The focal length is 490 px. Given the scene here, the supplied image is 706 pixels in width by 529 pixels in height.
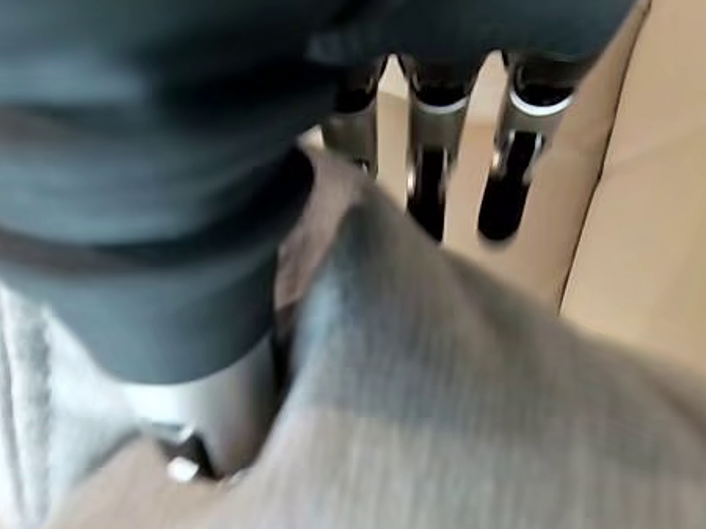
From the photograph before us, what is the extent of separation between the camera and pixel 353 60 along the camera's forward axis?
0.07m

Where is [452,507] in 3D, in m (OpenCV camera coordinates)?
(0.016, 0.040, 0.078)

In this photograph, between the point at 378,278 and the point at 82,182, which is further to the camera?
the point at 378,278

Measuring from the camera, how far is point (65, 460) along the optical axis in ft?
0.32

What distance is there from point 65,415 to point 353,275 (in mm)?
64

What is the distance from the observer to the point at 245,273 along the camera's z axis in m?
0.07

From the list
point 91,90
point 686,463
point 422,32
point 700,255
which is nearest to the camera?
point 91,90

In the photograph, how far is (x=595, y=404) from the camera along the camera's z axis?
95 mm

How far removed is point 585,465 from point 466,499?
2.3cm

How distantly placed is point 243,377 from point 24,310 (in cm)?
3.9

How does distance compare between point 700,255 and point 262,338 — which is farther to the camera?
point 700,255

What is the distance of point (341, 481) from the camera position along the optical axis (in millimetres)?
80

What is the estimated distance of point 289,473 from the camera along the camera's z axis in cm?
8.2

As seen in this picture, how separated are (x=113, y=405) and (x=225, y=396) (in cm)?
2.8

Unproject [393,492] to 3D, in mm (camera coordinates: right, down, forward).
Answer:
(7, 38, 80)

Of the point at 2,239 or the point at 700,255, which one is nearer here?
the point at 2,239

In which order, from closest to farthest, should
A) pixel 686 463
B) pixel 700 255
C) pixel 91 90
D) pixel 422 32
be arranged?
pixel 91 90
pixel 422 32
pixel 686 463
pixel 700 255

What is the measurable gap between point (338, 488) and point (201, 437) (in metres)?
0.03

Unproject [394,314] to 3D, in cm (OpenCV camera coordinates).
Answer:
(0.8, 1.0, 9.5)

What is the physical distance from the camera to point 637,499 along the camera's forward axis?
3.32 inches

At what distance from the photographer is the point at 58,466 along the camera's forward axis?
98 mm

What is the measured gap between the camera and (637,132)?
53.2 cm

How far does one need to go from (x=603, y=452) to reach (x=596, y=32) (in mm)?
70
